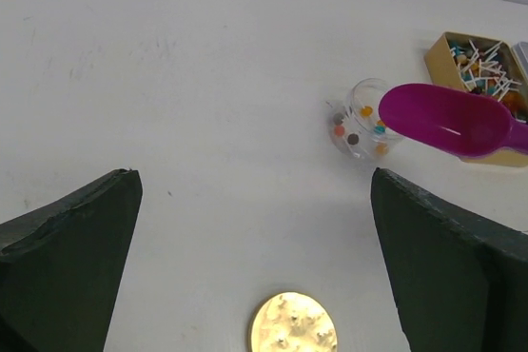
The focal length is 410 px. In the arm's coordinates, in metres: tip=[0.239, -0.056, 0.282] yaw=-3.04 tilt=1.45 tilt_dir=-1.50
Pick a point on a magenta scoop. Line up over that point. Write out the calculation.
Magenta scoop: at (452, 119)
Where the gripper would land: (185, 306)
Error right in the image ≈ 0.217 m
Error up in the image ≈ 0.149 m
Image right, in the arm's axes = (cos(yaw), sin(yaw)) = (cos(-3.04), sin(-3.04)) = (-0.995, -0.101)
Image up, in the arm's axes = (-sin(yaw), cos(yaw)) = (0.101, -0.995)
Move = error right * image right + error up * image up = 0.217 * (-0.995, -0.101) + 0.149 * (0.101, -0.995) = (-0.201, -0.170) m
New position = tip + move = (0.239, -0.056) + (-0.201, -0.170) = (0.038, -0.226) m
Distance to move = sqrt((-0.201)^2 + (-0.170)^2) = 0.263 m
Lined up before moving (within 0.02 m)? 0.263 >= 0.02, so no
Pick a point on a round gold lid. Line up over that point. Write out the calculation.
Round gold lid: at (292, 323)
Where the gripper would land: (185, 306)
Error right in the image ≈ 0.097 m
Error up in the image ≈ -0.012 m
Image right, in the arm's axes = (cos(yaw), sin(yaw)) = (cos(-3.04), sin(-3.04)) = (-0.995, -0.101)
Image up, in the arm's axes = (-sin(yaw), cos(yaw)) = (0.101, -0.995)
Move = error right * image right + error up * image up = 0.097 * (-0.995, -0.101) + (-0.012) * (0.101, -0.995) = (-0.098, 0.002) m
New position = tip + move = (0.239, -0.056) + (-0.098, 0.002) = (0.141, -0.054) m
Distance to move = sqrt((-0.098)^2 + 0.002^2) = 0.098 m
Lined up before moving (within 0.02 m)? 0.098 >= 0.02, so no
